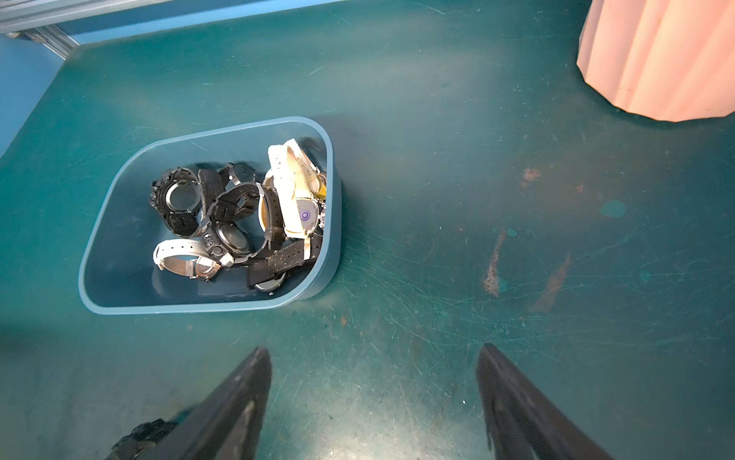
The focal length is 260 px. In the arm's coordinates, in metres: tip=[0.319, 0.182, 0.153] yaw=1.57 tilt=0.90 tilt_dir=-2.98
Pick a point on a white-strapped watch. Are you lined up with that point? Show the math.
White-strapped watch: pixel (200, 269)
Going straight down, the gripper lands at: (400, 356)
Gap right in the image ≈ -0.199 m
Gap up in the image ≈ 0.074 m
Image right, in the arm's axes = (cos(yaw), sin(yaw)) = (cos(1.57), sin(1.57)) = (0.001, 1.000)
Image up, in the arm's axes = (-sin(yaw), cos(yaw)) = (-1.000, 0.001)
Move = gap right * image right + gap up * image up = -0.199 * (0.001, 1.000) + 0.074 * (-1.000, 0.001) = (-0.074, -0.199) m
New position = tip + move = (0.319, 0.182) + (-0.074, -0.199) = (0.245, -0.017) m
Distance to move = sqrt((-0.074)^2 + (-0.199)^2) = 0.212 m
Lined up (within 0.02 m)? 0.212 >= 0.02, so no
